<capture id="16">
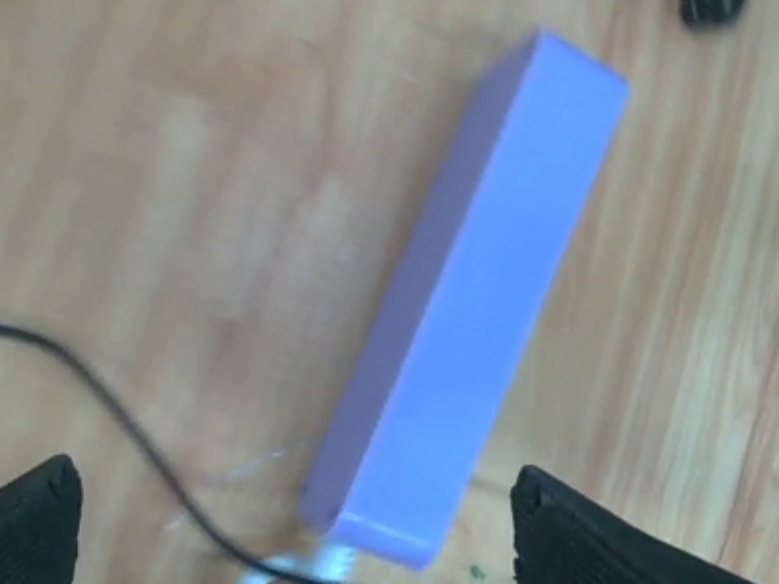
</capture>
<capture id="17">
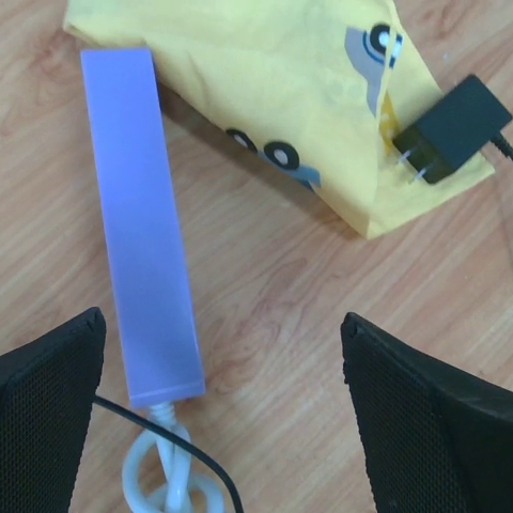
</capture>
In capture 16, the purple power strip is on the right.
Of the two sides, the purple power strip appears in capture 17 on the left.
